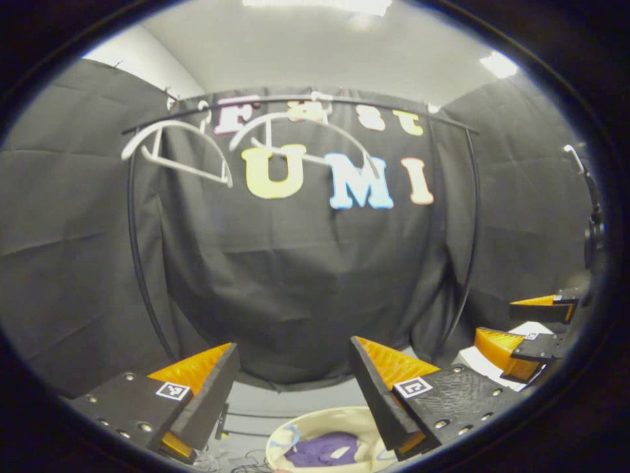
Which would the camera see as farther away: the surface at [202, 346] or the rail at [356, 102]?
the surface at [202, 346]
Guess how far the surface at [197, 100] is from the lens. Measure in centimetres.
about 96.9 cm
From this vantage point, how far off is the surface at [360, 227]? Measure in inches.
about 39.8 in
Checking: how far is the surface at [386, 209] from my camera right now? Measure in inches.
about 40.8 in
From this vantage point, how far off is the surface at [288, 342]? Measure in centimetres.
about 98.0 cm
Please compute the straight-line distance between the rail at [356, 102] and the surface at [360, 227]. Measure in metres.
about 0.707 m
